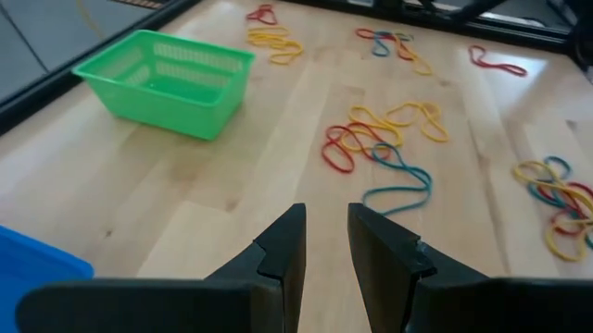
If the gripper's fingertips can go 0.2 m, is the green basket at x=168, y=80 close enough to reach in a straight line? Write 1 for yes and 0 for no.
0
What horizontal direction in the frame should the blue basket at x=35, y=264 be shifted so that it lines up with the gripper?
right
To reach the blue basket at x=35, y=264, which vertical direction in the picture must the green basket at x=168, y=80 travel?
down
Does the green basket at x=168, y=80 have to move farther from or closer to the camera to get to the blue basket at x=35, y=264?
closer
